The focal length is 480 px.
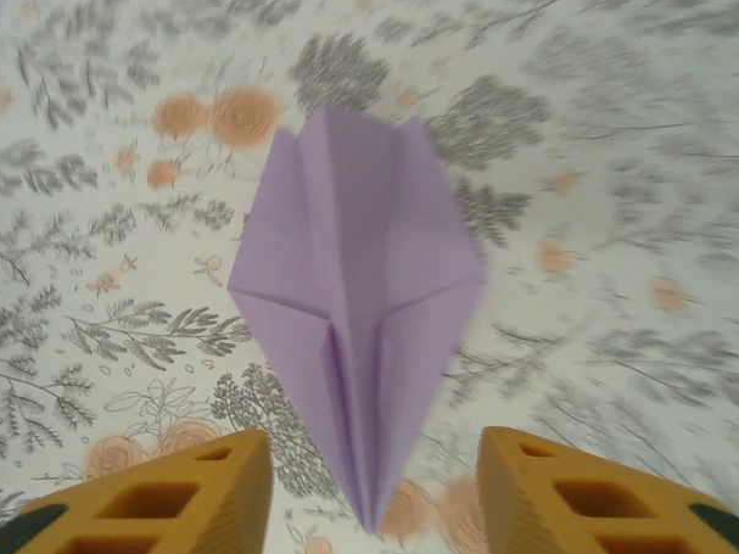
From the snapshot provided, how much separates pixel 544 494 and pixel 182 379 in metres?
0.225

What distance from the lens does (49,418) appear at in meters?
0.256

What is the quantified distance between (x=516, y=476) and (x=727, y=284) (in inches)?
8.94

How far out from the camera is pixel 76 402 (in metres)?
0.257

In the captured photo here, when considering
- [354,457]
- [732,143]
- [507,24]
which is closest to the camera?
[354,457]

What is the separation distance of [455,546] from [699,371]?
14.3cm

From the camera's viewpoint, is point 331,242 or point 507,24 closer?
point 331,242

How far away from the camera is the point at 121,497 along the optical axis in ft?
0.225

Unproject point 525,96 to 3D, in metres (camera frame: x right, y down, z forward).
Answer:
(0.088, -0.102, 0.270)

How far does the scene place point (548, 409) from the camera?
0.231m

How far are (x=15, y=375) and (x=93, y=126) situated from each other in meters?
0.153

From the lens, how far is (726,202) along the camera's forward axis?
245mm

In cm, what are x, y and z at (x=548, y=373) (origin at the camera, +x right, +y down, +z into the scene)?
(8.8, 4.7, 23.5)

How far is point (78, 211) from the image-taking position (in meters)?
0.283

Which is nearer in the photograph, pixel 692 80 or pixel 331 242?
pixel 331 242

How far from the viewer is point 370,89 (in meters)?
0.281

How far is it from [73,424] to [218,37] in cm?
24.2

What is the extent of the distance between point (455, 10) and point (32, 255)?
290 mm

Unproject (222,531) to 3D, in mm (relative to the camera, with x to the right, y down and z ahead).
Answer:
(-21, 36, 68)

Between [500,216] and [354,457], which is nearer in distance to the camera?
[354,457]

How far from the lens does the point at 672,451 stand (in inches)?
8.70

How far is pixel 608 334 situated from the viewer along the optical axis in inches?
9.30

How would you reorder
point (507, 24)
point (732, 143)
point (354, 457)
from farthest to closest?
point (507, 24) → point (732, 143) → point (354, 457)
